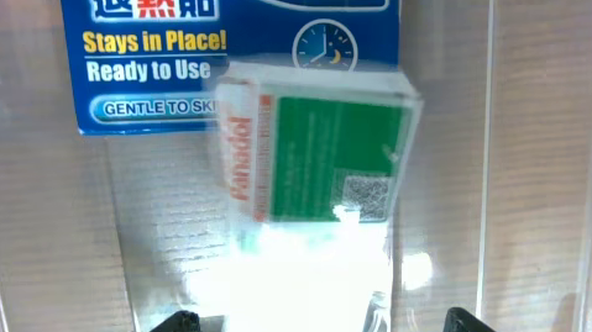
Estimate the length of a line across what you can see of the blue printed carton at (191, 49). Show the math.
Actual size ≈ 9.9 cm
Edges: (68, 49), (397, 49)
Size in the image = 397 - 68 = 329 px
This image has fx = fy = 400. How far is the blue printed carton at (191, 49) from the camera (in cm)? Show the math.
Distance from the camera = focal length · actual size / size in the image = 400 · 9.9 / 329 = 12.0 cm
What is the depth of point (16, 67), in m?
0.145
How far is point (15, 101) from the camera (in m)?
0.147
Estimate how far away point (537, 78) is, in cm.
16.8
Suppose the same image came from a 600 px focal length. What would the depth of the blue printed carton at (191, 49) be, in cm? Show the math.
Distance from the camera = focal length · actual size / size in the image = 600 · 9.9 / 329 = 18.1 cm
